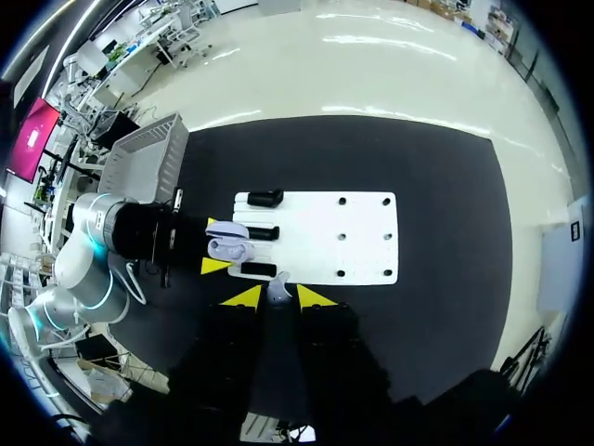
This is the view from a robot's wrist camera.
<question>Now find how far the case at pixel <230, 247> is from the spot at pixel <453, 216>. Use mm. Digits only.</question>
<answer>390</answer>
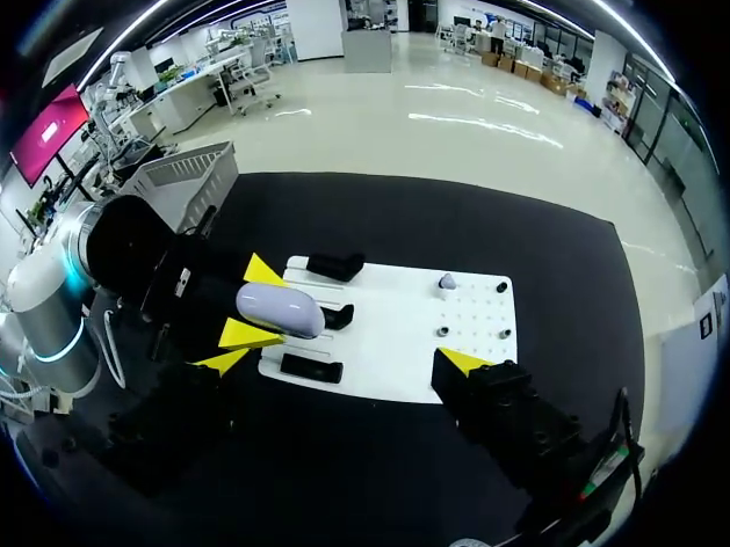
<question>Now find how far the spot at pixel <280, 138> is from the white case at pixel <280, 307>. Use mm. Digits only.</question>
<answer>2257</answer>
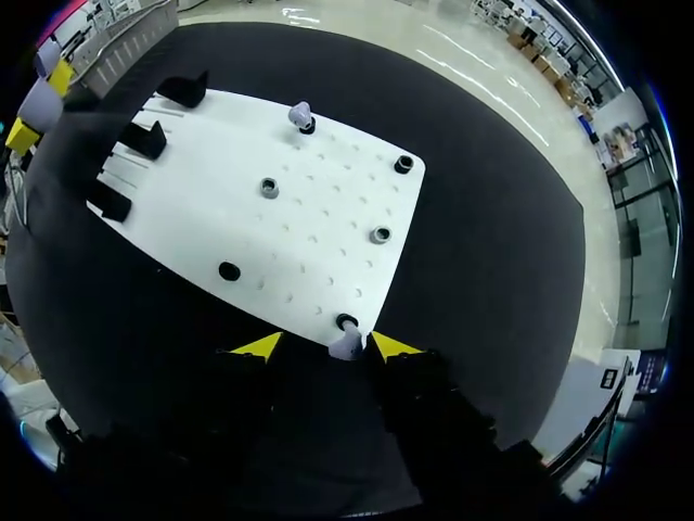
<question>Now find how far the spot at pixel <459, 309> is from the spot at pixel <470, 334>. Use mm. Digits only.</question>
<answer>26</answer>
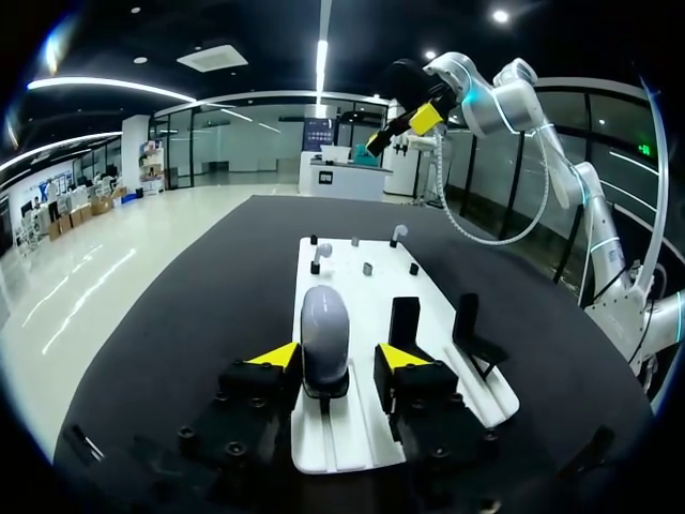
<question>Now find how far the lone case at pixel <323, 322> is from the spot at pixel <335, 324>. Use mm. Digits only.</question>
<answer>5</answer>
